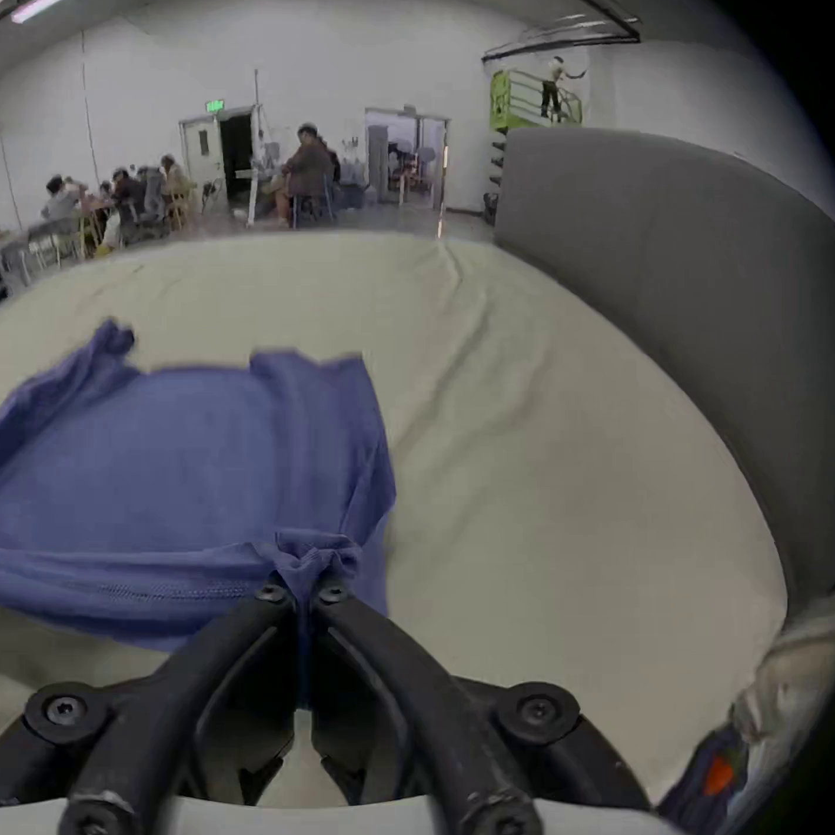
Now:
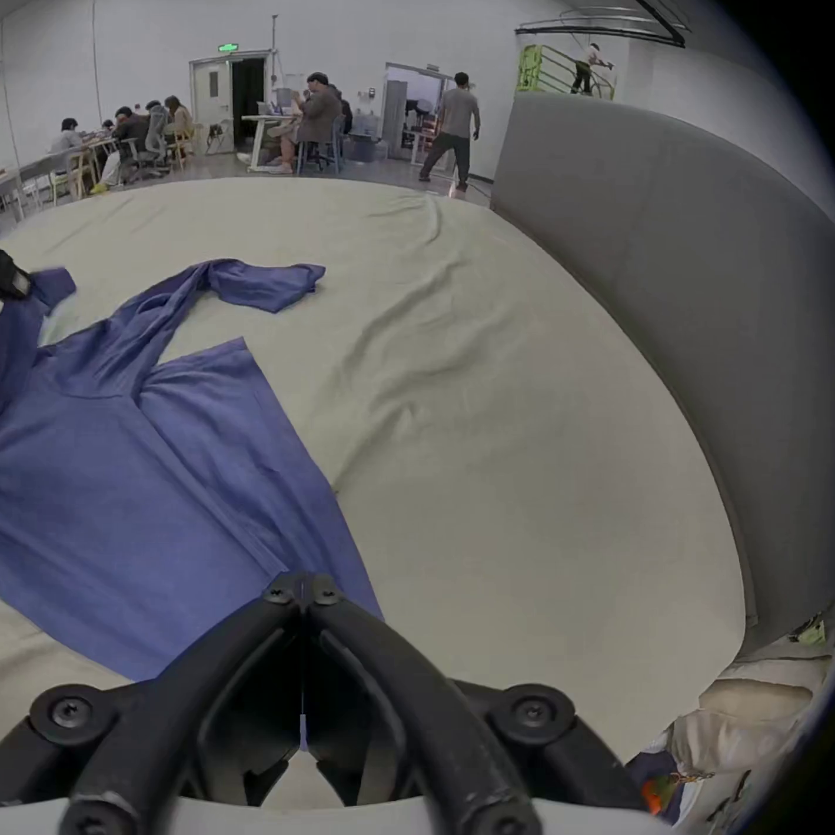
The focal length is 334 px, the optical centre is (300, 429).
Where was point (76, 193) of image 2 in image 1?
[79, 254]
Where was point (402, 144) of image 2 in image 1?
[388, 187]
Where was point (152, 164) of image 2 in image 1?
[151, 224]
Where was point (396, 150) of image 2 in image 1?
[384, 194]
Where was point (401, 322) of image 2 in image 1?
[458, 377]
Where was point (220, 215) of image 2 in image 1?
[246, 274]
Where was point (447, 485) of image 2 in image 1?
[539, 534]
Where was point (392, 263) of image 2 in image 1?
[430, 315]
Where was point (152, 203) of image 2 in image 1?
[170, 264]
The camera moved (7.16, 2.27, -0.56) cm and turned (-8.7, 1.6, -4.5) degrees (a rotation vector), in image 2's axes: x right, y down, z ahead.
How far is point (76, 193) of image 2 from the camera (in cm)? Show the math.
Same point in image 1: (79, 254)
Lens distortion: too large to triangulate
Estimated depth ≈ 317.7 cm
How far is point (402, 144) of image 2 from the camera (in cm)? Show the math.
Same point in image 1: (388, 187)
Lens distortion: too large to triangulate
Estimated depth ≈ 477.9 cm
